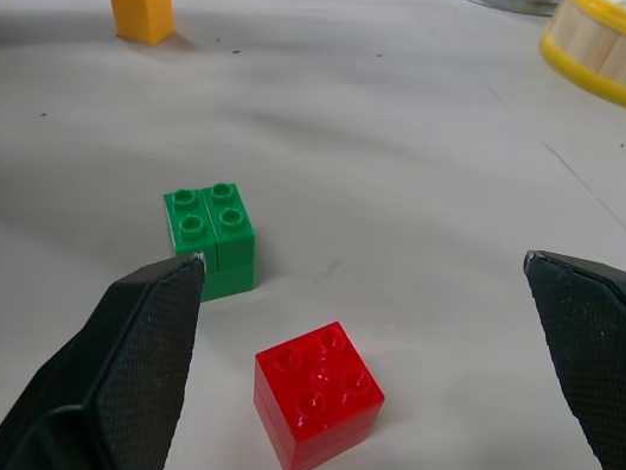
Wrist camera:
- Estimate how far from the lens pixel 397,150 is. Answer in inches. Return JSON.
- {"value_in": 11.2}
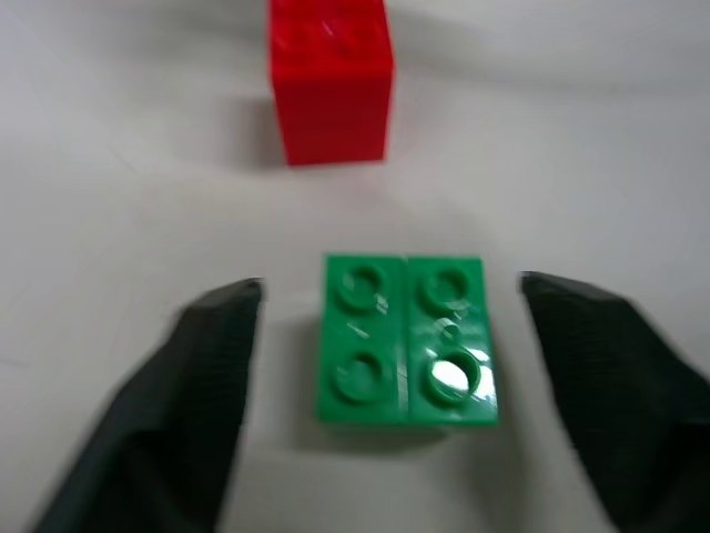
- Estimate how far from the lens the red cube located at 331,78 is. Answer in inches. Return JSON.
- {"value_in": 4.2}
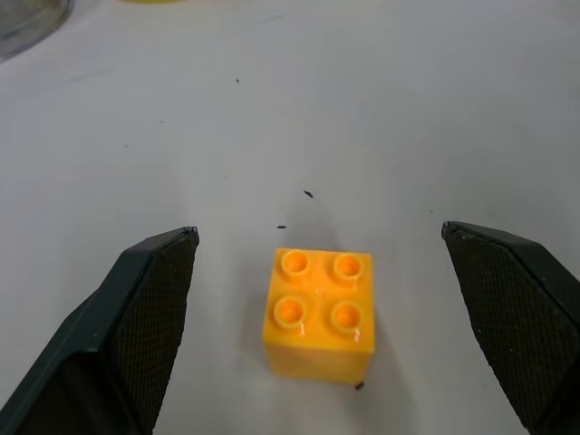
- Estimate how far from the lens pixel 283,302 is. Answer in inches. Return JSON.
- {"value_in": 4.4}
